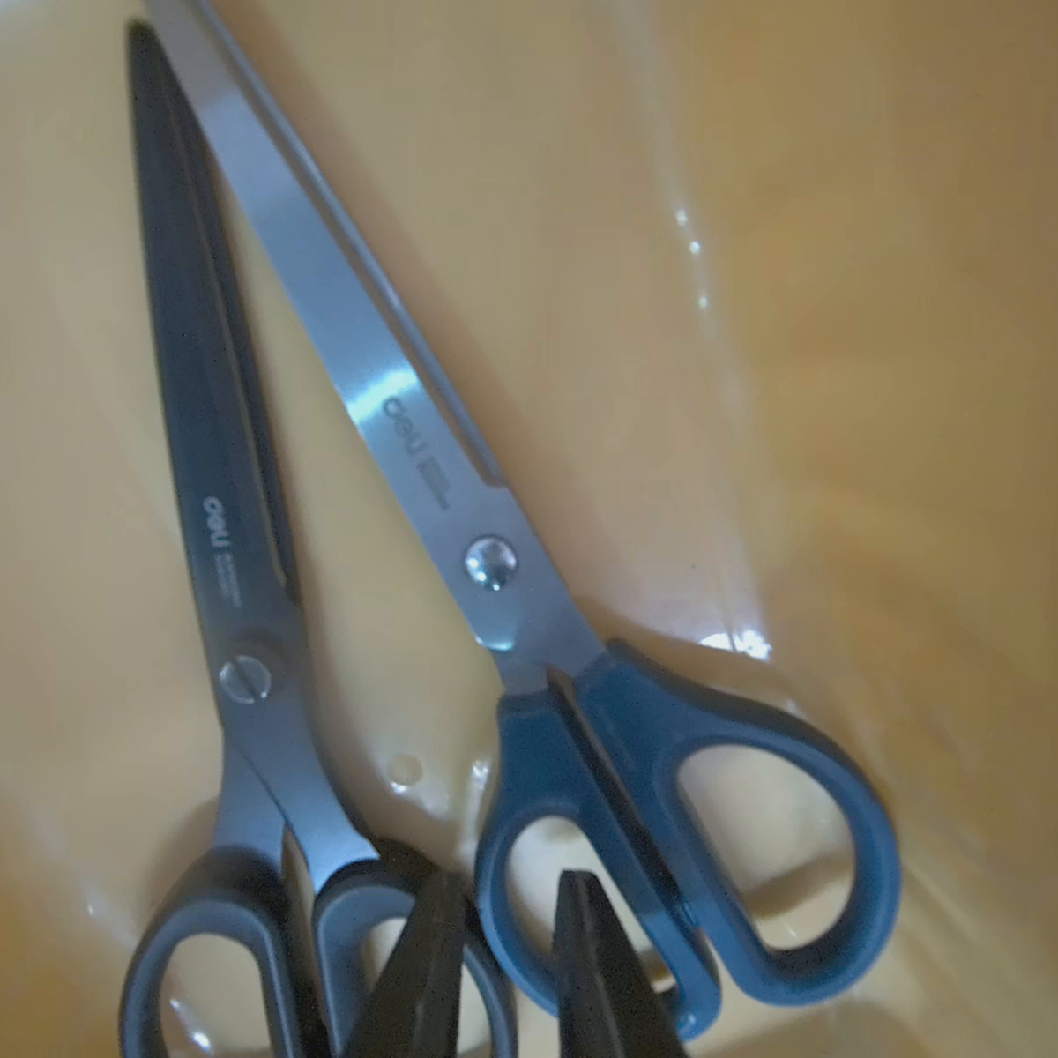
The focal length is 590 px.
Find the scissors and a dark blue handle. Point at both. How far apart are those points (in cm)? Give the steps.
Scissors: at (602, 721), depth ≈ 9.4 cm
Dark blue handle: at (661, 718), depth ≈ 9.3 cm
Gap across the image ≈ 0.9 cm
Depth gap = 9.4 − 9.3 = 0.1 cm
Straight-line distance = √(gap across the image² + depth gap²) = √(0.9² + 0.1²) = 0.9 cm
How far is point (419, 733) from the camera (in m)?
0.103
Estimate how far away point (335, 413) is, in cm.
8.8
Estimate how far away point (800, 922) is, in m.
0.113
